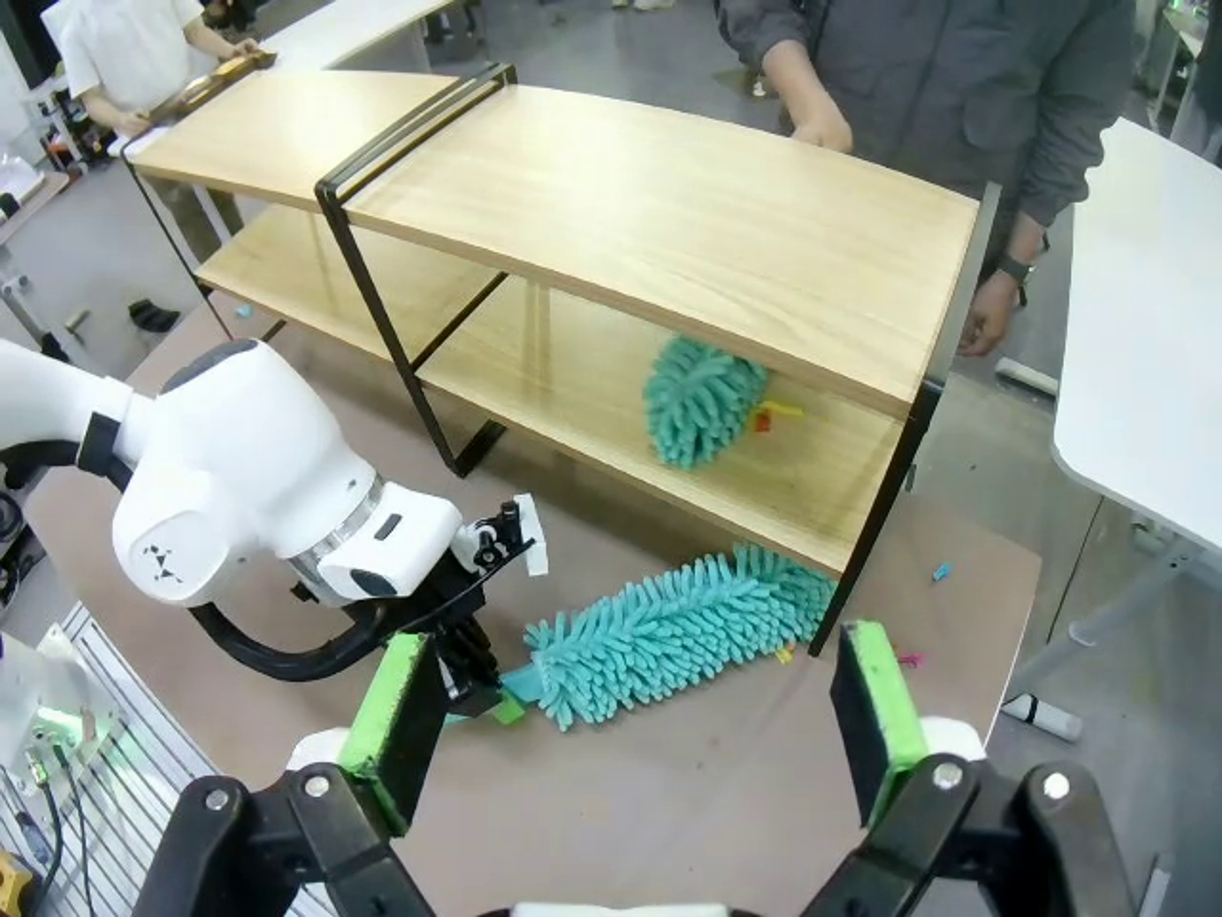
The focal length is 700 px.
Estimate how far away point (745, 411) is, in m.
0.47
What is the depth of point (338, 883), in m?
0.07
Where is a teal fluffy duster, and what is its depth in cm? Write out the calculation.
Pixel: (642, 644)
Opposite edges: (647, 580), (690, 684)
Apparent span = √((690 - 647)² + (684 - 580)²) = 113 px
True span ≈ 8.6 cm
Distance = focal length · true span / apparent span = 700 · 8.6 / 113 = 53.3 cm
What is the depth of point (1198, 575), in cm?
128.3
